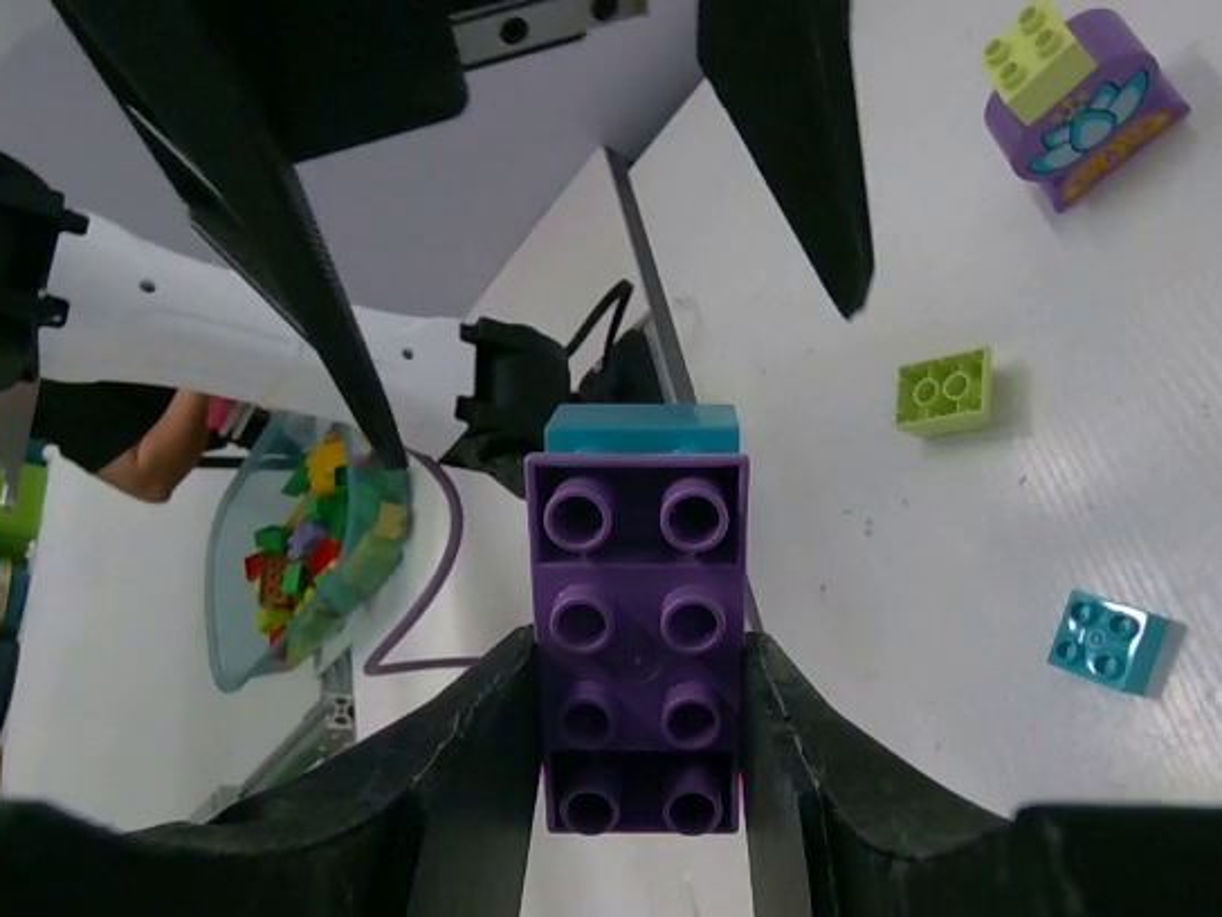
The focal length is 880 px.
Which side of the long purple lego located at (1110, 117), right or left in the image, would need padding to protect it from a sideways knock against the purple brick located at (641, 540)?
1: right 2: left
2
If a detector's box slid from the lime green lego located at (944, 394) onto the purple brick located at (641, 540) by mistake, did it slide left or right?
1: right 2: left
2
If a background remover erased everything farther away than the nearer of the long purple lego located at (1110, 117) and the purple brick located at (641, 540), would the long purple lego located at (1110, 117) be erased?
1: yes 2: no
1
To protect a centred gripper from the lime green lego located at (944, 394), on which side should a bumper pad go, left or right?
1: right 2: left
1
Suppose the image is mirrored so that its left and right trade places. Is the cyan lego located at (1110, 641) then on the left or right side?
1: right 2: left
2
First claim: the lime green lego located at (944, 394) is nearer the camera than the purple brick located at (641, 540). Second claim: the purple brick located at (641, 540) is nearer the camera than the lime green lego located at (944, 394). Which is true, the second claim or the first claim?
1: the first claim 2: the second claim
2
